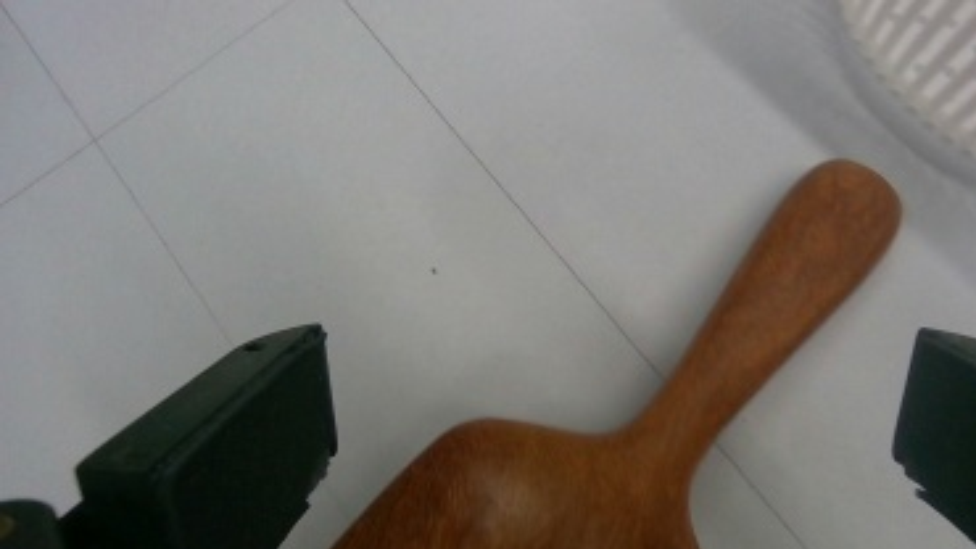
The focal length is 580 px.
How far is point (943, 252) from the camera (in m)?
0.16
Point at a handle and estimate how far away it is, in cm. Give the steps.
Location: (829, 230)
Opposite edges: (723, 292), (793, 348)
Size in the image = sqrt((793 - 723)**2 + (348 - 292)**2) = 90 px
Real size ~ 2.2 cm
Depth = focal length * real size / size in the image = 580 * 2.2 / 90 = 14.2 cm
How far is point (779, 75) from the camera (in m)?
0.18
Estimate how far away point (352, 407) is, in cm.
16.5
